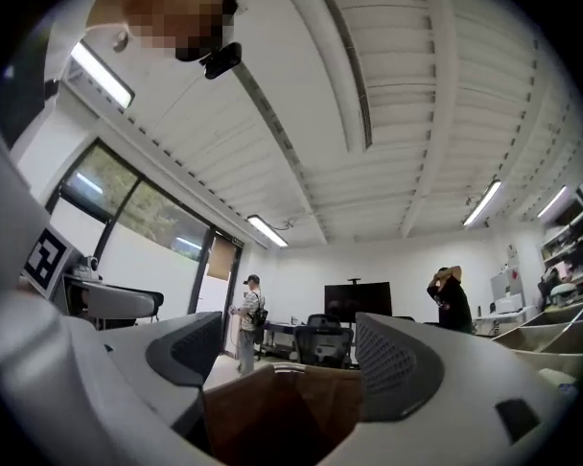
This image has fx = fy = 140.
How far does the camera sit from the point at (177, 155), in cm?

roughly 166.3 centimeters

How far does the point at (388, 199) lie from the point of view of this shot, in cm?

roughly 221.3 centimeters

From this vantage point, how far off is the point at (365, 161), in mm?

roughly 1700 millimeters

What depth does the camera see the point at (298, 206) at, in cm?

roughly 265.3 centimeters

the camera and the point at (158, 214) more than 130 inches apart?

nope

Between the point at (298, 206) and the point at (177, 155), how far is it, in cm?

roughly 215.0 centimeters

